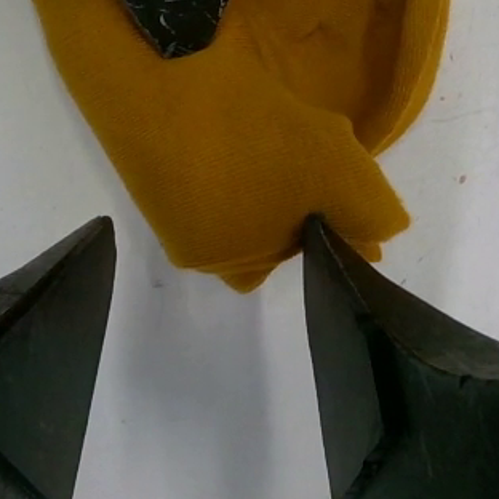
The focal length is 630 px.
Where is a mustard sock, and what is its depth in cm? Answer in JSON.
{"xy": [242, 136], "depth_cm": 14.9}
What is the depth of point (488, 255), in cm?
20.9
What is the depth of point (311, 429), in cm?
22.3
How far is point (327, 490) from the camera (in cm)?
23.2
